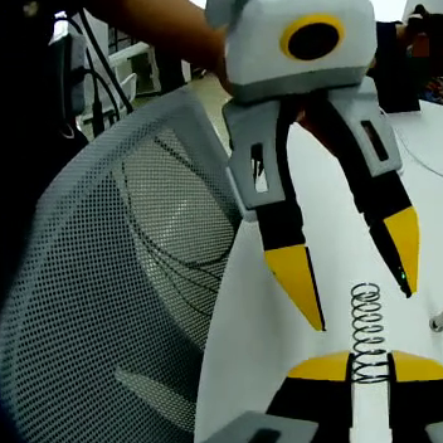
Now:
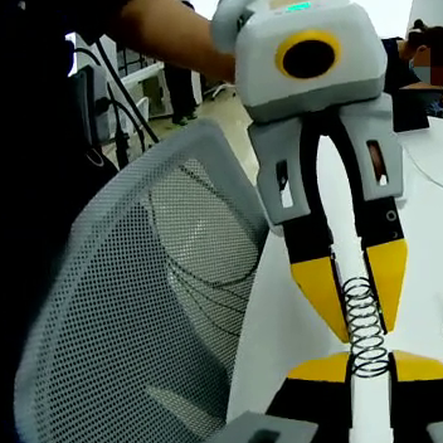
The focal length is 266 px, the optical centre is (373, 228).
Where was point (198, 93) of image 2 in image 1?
[187, 72]
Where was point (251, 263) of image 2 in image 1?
[227, 243]
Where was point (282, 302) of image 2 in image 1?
[256, 287]
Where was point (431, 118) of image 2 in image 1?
[422, 102]
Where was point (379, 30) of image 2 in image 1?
[377, 15]
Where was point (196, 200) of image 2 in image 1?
[170, 175]
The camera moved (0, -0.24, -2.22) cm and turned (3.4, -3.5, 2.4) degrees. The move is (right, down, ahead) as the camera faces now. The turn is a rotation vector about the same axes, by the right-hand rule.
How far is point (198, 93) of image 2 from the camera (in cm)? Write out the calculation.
Same point in image 1: (187, 72)
Lens distortion: too large to triangulate
Depth ≈ 273.2 cm
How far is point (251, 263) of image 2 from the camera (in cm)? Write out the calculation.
Same point in image 1: (227, 243)
Lens distortion: too large to triangulate
Depth ≈ 31.7 cm
